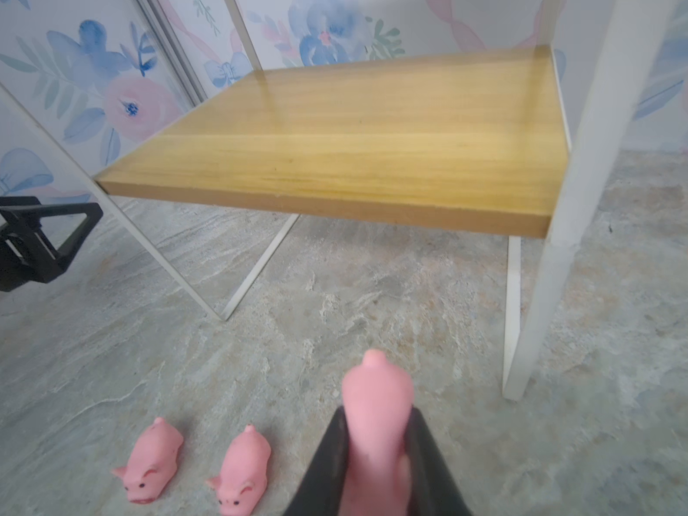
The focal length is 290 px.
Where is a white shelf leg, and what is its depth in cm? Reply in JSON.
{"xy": [641, 15], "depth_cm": 6.5}
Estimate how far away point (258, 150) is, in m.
0.186
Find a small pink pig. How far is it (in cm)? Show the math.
Location: (149, 469)
Endpoints: (133, 449), (170, 479)
Apparent size = sqrt((170 - 133)^2 + (479 - 449)^2) = 48 px
Actual size ≈ 3.4 cm
Distance = focal length * actual size / apparent size = 290 * 3.4 / 48 = 20.5 cm
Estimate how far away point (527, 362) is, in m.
0.173
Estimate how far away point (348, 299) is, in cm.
30.6
